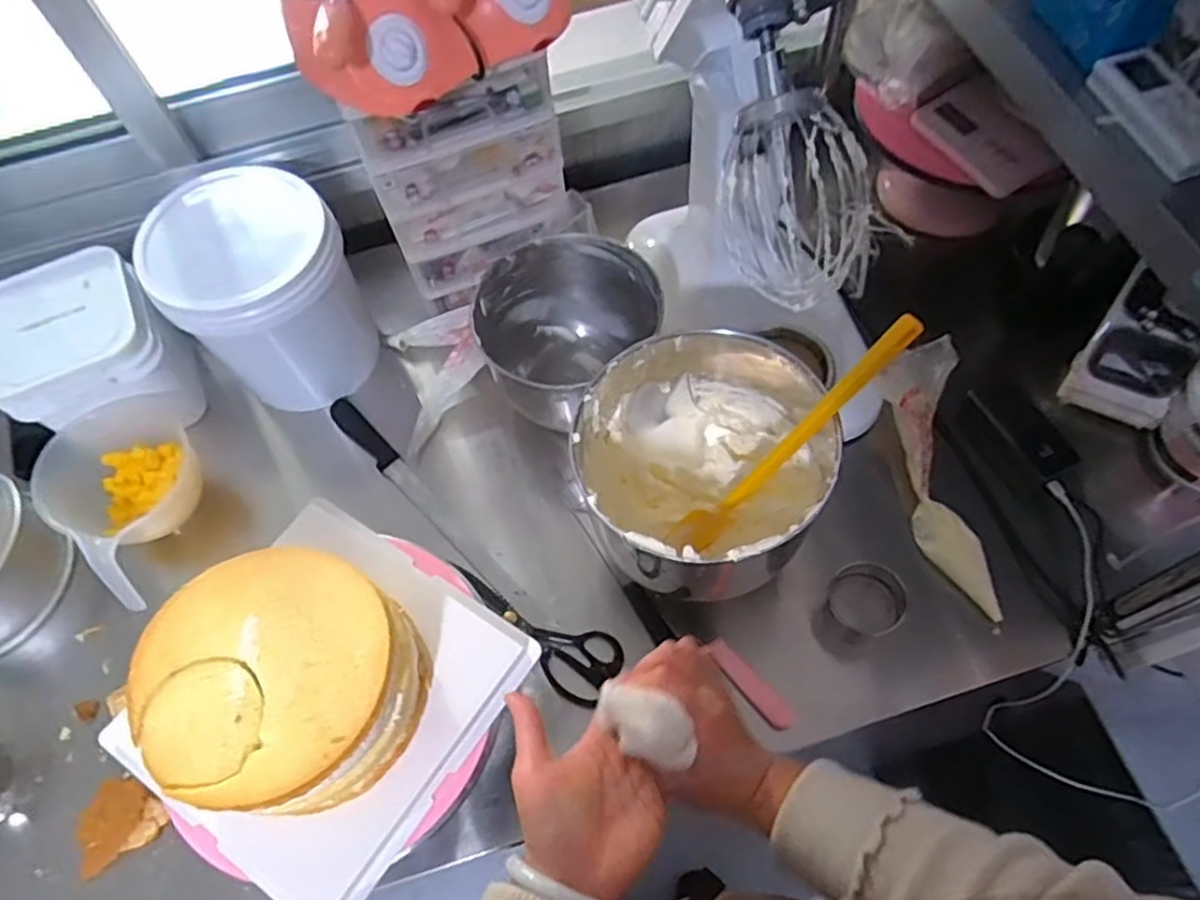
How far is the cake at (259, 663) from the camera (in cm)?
53.5
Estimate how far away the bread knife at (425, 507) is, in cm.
80.3
